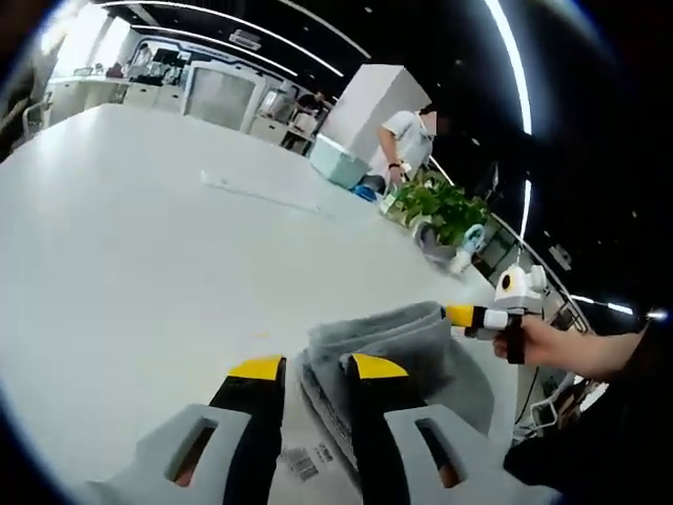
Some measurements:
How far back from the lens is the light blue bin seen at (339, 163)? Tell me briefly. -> Approximately 747mm.
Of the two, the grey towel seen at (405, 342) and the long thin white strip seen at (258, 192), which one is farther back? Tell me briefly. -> Farther: the long thin white strip
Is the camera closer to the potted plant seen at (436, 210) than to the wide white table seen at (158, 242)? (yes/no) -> No
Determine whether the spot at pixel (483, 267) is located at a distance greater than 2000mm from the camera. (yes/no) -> Yes
